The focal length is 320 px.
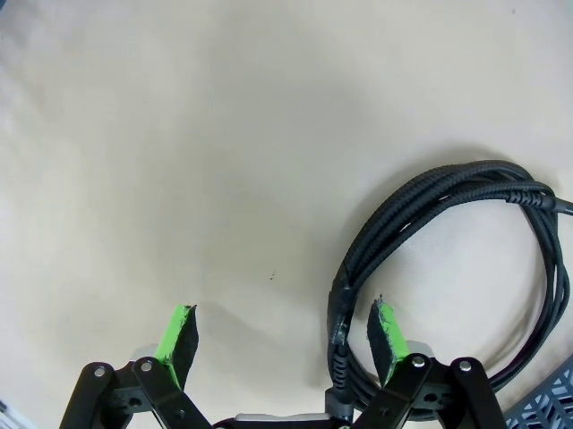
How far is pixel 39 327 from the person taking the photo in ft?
0.575

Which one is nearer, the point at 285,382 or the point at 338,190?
the point at 338,190

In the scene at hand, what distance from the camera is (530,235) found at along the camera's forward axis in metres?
0.142

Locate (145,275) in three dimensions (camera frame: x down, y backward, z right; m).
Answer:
(0.028, -0.155, -0.073)

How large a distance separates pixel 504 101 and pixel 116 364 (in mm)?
269

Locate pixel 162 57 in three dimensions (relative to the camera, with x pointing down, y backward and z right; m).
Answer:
(-0.069, -0.119, -0.053)

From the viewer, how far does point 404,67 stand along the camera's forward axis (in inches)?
4.64

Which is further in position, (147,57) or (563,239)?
(563,239)

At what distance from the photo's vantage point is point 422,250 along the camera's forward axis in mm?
146

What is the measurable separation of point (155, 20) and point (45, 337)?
0.720 feet

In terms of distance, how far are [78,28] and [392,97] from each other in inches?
5.88

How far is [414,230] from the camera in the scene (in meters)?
0.128

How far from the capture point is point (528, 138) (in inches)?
4.88

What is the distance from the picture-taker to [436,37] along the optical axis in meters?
0.112

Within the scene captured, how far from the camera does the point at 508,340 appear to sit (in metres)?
0.168

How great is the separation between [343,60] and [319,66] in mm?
10

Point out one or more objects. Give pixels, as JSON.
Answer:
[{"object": "black coiled cable", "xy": [447, 268]}]

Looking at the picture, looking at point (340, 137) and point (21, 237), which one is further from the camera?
point (21, 237)
